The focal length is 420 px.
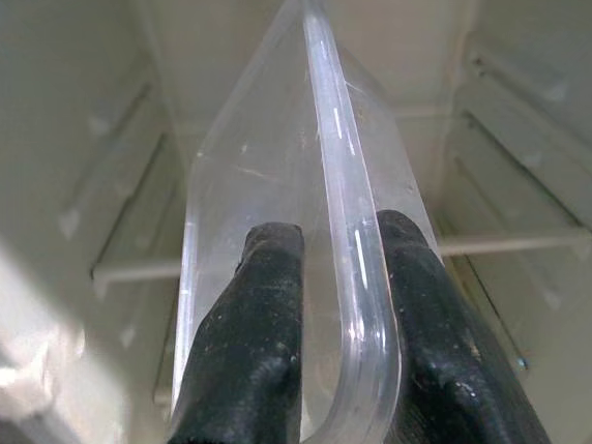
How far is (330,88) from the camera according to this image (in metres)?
0.095

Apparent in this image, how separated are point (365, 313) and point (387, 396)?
1.3 centimetres

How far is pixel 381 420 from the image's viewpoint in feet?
0.215

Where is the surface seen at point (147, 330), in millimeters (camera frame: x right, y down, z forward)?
(-137, 100, 385)

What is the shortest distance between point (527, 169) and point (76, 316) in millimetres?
383

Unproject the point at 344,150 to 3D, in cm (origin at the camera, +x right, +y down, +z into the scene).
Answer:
(1.0, -1.5, 8.5)

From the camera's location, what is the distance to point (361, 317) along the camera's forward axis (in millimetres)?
65

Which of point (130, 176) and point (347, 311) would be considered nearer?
point (347, 311)

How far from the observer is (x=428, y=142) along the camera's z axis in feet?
1.650

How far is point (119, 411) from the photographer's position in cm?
33.0

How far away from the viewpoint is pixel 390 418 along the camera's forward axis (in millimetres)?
65

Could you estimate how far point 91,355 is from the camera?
0.945 ft

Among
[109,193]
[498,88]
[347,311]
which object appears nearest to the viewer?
[347,311]

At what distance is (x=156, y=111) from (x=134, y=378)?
0.838 ft

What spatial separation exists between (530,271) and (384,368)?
379 mm

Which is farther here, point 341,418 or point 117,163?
point 117,163

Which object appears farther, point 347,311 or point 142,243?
point 142,243

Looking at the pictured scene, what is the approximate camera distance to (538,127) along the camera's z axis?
1.162ft

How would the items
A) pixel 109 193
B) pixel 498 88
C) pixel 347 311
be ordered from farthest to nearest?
pixel 498 88 → pixel 109 193 → pixel 347 311

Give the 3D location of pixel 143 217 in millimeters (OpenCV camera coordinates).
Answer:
(-138, -4, 376)

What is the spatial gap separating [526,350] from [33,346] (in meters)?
0.407

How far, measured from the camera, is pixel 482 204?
17.87 inches

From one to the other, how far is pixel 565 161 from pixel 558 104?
0.047m
